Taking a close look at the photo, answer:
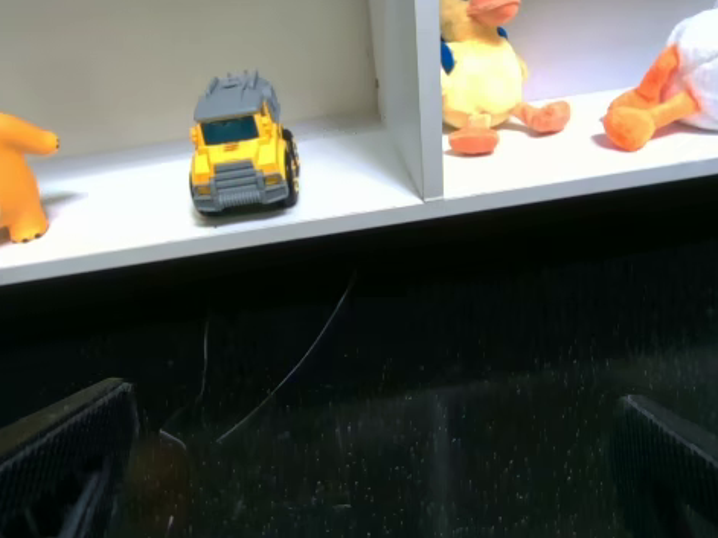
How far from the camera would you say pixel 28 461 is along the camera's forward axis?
7.0 cm

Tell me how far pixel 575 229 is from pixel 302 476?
0.311m

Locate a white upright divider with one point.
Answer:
[406, 92]

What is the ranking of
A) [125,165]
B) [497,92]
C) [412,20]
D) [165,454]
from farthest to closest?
1. [125,165]
2. [497,92]
3. [165,454]
4. [412,20]

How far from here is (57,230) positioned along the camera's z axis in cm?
32.4

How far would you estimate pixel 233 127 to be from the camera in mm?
292

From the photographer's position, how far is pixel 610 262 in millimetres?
383

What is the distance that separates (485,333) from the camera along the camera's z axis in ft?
1.093

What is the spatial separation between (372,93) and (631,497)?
16.20 inches

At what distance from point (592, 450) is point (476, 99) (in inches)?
9.77

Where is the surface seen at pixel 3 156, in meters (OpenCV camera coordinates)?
(-0.220, -0.070, 0.297)

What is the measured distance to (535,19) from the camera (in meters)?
0.411

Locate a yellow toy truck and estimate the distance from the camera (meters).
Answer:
[243, 142], 0.296 meters

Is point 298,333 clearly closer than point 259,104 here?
No

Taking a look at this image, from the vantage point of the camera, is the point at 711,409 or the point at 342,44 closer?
the point at 711,409

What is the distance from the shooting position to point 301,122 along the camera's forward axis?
45.3 centimetres

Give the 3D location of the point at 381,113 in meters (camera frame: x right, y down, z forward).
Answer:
(0.019, -0.134, 0.427)

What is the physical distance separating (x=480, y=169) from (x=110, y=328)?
0.996 feet

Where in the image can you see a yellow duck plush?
[488,76]

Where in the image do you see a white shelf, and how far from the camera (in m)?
[112, 221], 0.326 m

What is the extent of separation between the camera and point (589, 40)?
0.425 metres

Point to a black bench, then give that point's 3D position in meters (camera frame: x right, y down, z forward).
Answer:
(480, 372), at (0.074, 0.063, 0.305)
